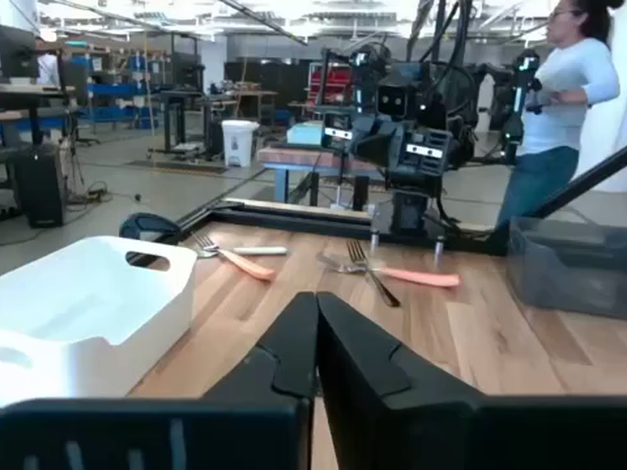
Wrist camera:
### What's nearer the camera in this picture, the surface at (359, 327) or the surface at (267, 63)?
the surface at (359, 327)

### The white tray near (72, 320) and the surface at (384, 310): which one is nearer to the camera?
the white tray near (72, 320)

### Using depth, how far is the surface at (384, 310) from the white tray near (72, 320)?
~355 mm

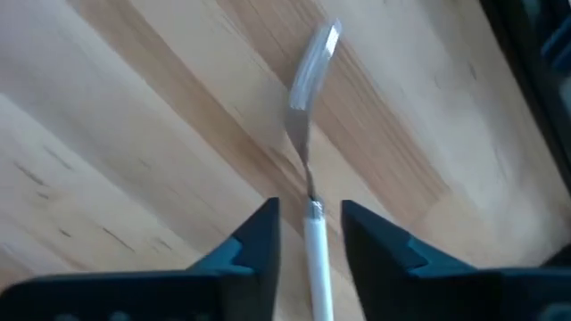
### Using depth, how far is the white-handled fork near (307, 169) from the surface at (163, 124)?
~71 mm

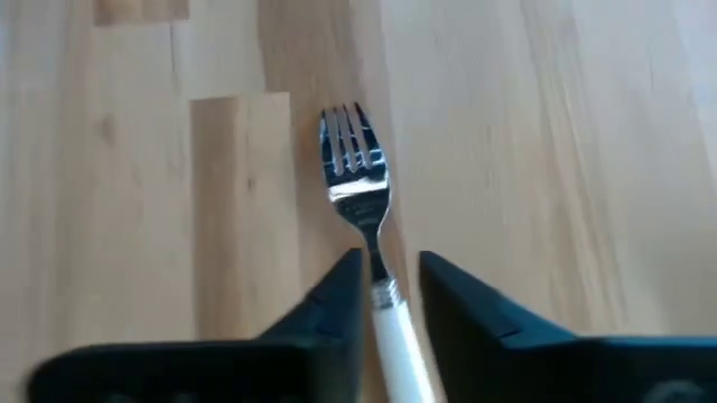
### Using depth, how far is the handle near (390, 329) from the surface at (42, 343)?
~137 mm

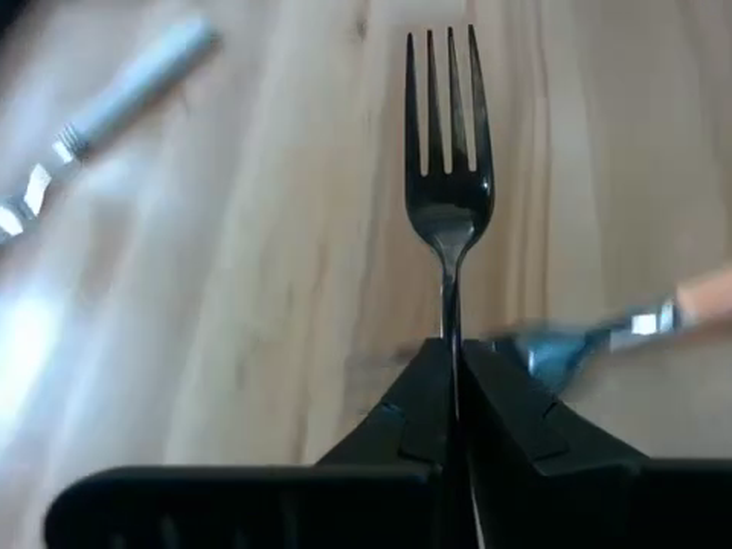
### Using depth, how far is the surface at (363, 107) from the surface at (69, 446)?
~159 mm

